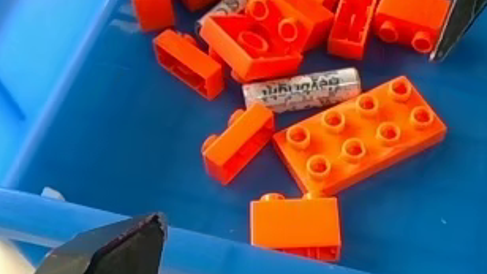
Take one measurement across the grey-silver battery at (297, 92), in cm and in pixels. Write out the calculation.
Actual span ≈ 4.2 cm
Edges: (246, 101), (360, 83)
Span in pixels = √((360 - 246)² + (101 - 83)²) = 115 px
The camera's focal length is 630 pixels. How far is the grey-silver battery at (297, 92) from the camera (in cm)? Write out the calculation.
Depth = focal length × actual span / span in pixels = 630 × 4.2 / 115 = 23.0 cm
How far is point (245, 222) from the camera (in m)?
0.21
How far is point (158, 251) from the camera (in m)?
0.09
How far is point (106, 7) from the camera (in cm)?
25.1
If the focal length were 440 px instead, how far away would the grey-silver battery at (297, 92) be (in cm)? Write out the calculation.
Depth = focal length × actual span / span in pixels = 440 × 4.2 / 115 = 16.1 cm
